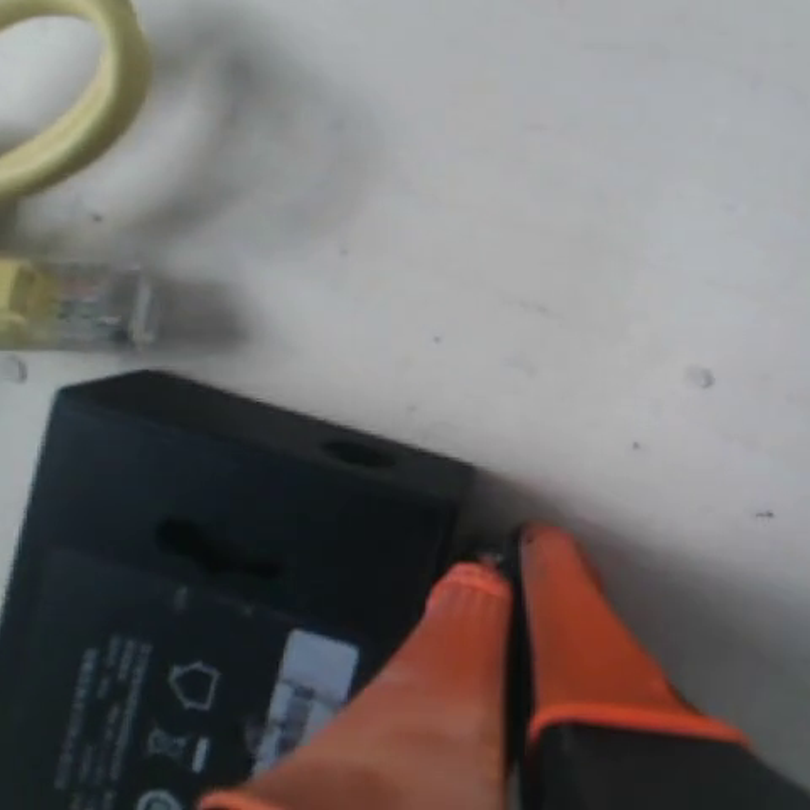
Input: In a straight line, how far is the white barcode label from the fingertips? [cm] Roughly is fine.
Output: 3
